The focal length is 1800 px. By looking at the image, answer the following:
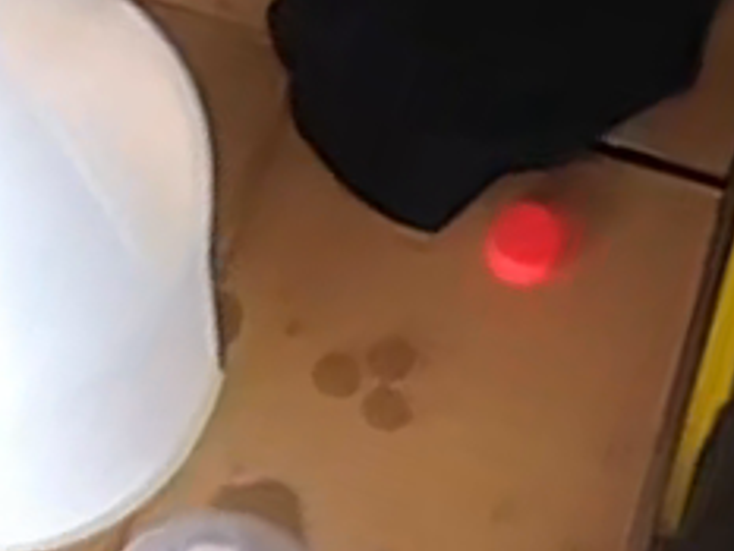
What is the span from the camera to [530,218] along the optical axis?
0.66 metres

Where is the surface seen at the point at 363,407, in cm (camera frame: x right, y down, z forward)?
(-0.1, 4.7, 64.6)

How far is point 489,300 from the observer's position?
2.174ft

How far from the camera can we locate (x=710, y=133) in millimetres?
695

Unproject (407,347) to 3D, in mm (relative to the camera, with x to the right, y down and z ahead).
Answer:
(15, 26, 657)

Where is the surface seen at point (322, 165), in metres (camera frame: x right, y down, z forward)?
(-0.017, -0.041, 0.674)

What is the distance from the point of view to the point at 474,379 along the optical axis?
65.4 centimetres

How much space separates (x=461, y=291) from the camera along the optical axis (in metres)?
0.66

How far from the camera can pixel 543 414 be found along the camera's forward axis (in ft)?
2.14

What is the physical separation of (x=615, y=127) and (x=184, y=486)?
21.5cm

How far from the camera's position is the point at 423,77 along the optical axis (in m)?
0.69

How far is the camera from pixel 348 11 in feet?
2.25

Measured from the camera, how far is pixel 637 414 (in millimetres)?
654

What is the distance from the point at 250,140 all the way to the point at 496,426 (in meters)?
0.14

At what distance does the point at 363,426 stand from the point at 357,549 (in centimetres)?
4.3

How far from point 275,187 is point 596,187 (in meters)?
0.12

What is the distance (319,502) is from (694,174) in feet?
0.61

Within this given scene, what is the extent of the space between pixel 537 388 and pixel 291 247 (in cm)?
10.3
